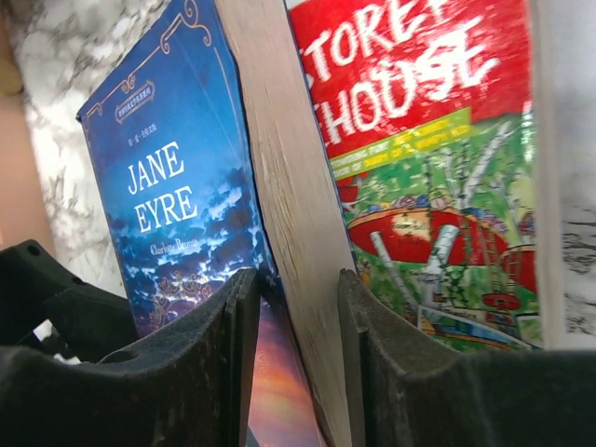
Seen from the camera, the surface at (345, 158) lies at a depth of 5.8 inches.
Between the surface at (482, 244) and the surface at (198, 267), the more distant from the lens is the surface at (198, 267).
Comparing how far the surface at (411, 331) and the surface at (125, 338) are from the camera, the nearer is the surface at (411, 331).
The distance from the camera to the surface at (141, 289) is 8.6 inches.
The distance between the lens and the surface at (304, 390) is 5.6 inches.
